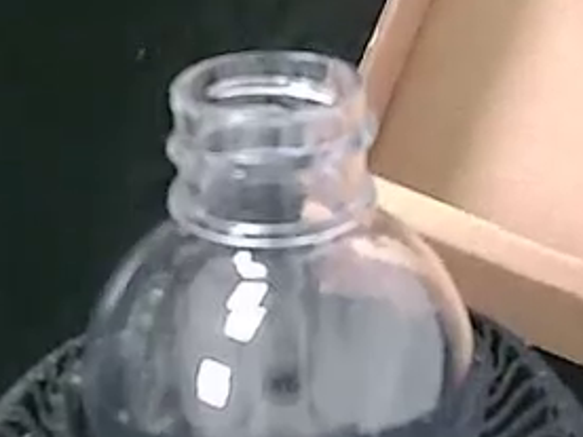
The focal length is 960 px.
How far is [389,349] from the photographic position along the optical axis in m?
0.103

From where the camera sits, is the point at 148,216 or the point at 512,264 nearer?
the point at 512,264

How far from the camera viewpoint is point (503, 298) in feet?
0.577

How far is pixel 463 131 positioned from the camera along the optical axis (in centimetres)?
22.4

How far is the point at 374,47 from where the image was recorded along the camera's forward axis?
0.181 metres

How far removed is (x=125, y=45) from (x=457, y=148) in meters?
0.084

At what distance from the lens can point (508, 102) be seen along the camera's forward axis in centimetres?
22.5

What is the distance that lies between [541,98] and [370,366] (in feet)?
0.460

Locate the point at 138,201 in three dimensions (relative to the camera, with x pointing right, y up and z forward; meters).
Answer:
(-0.035, 0.004, 0.223)

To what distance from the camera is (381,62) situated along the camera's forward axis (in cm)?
19.0

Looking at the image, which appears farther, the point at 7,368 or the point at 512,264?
the point at 7,368

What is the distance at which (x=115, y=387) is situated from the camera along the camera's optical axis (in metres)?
0.107

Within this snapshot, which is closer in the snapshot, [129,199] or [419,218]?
[419,218]

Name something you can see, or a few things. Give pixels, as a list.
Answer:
- open bottle (269, 144)

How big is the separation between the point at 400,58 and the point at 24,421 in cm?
13.2

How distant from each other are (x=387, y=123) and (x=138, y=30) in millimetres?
65

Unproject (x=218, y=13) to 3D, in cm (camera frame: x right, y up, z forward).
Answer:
(-1.8, 5.0, 23.4)

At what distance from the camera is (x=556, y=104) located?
0.225 meters
